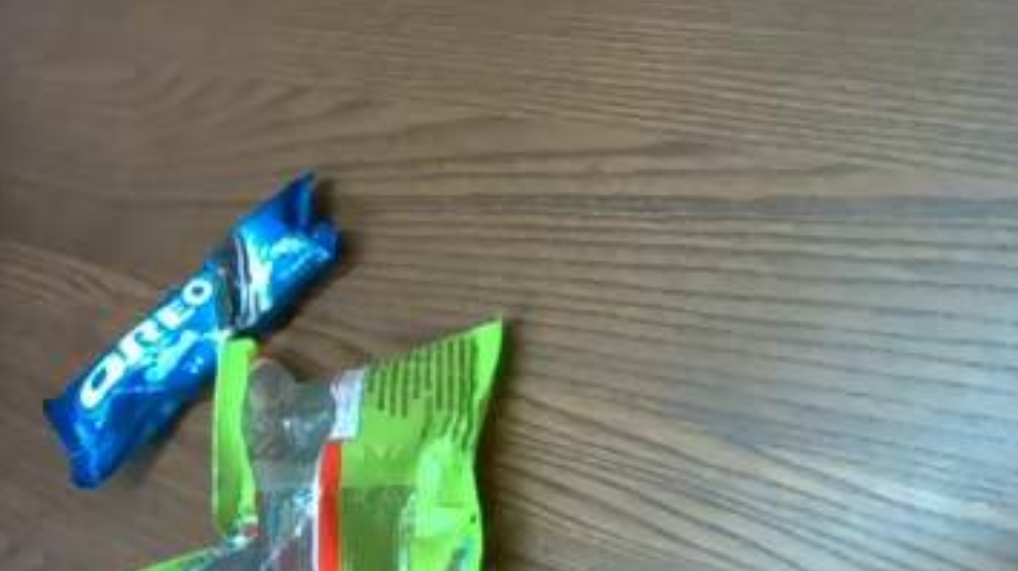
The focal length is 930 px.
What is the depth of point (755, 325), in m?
0.385
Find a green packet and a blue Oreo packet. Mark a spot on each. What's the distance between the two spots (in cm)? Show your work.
Green packet: at (342, 451), depth ≈ 38.3 cm
Blue Oreo packet: at (139, 385), depth ≈ 46.1 cm
Difference across the image ≈ 12.8 cm
Depth difference = 46.1 - 38.3 = 7.8 cm
Total distance = sqrt(difference across the image^2 + depth difference^2) = sqrt(12.8^2 + 7.8^2) = 15.0 cm
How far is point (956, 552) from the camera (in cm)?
34.0
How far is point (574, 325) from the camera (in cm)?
41.6
